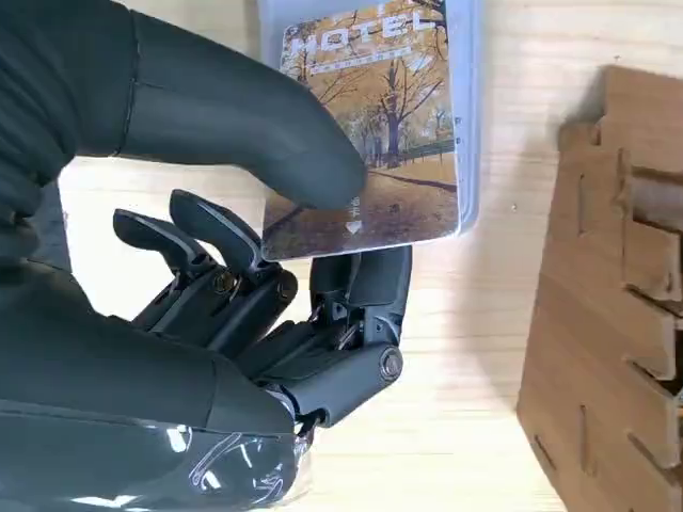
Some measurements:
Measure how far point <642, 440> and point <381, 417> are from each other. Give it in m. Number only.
0.136
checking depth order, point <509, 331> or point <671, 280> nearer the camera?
point <671, 280>
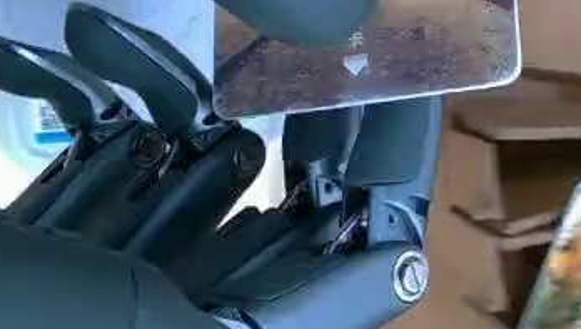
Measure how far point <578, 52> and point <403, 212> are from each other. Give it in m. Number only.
0.187
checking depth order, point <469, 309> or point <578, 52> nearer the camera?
point <469, 309>
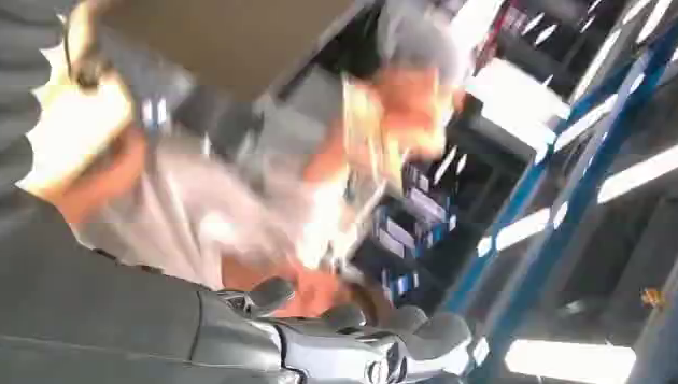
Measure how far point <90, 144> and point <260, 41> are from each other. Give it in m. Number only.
0.371
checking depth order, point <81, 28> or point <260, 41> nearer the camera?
point <260, 41>
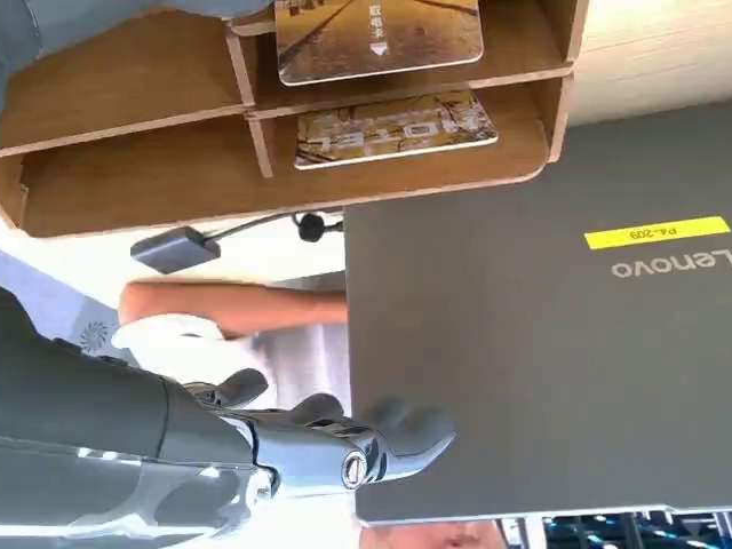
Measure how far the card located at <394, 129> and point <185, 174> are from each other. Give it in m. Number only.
0.078
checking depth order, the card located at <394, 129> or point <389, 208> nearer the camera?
card located at <394, 129>
